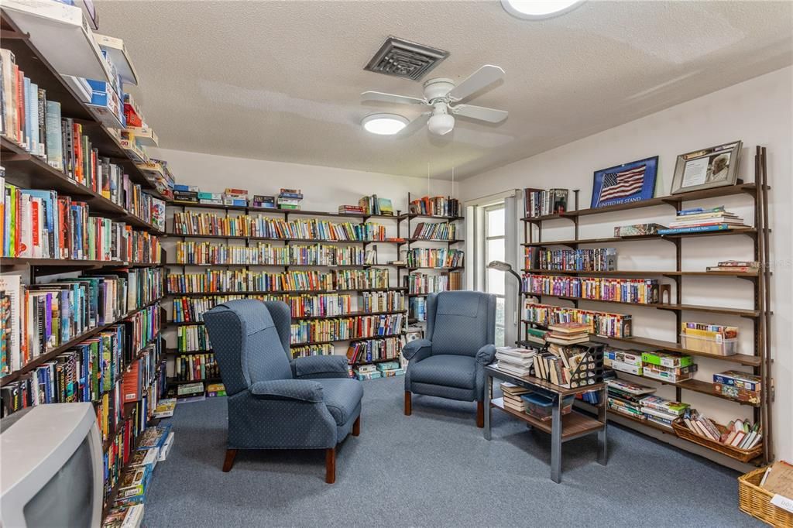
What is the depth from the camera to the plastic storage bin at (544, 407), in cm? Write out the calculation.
Edge pixels: (520, 397), (573, 401)
Physical size across the view ≈ 37.0 cm
Apparent size = sqrt((573 - 520)^2 + (401 - 397)^2) = 53 px
Focal length ≈ 380 px
Distance = focal length * physical size / apparent size = 380 * 37.0 / 53 = 265.3 cm
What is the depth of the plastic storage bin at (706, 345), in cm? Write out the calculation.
Edge pixels: (681, 343), (737, 347)
Physical size across the view ≈ 37.8 cm
Apparent size = sqrt((737 - 681)^2 + (347 - 343)^2) = 56 px
Distance = focal length * physical size / apparent size = 380 * 37.8 / 56 = 256.5 cm
